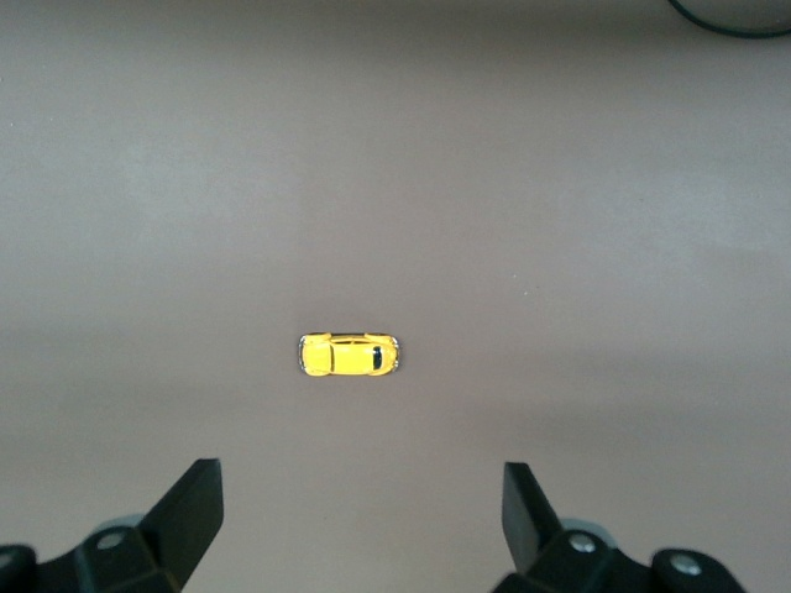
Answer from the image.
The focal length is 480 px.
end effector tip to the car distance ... 35.5 centimeters
